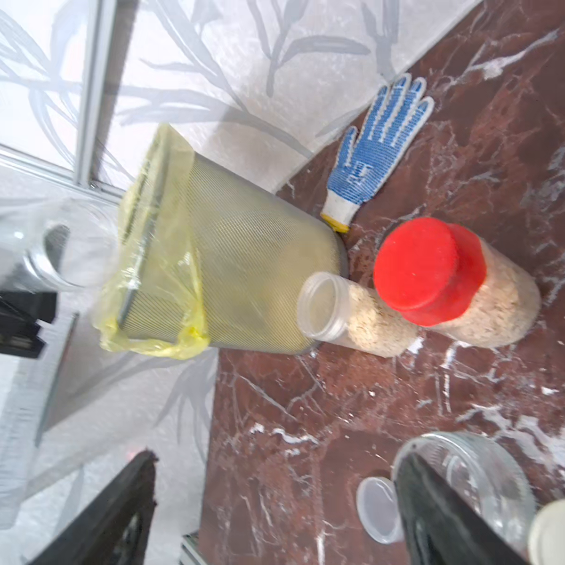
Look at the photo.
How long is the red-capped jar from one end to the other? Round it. Around 13 cm
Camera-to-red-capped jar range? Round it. Around 20 cm
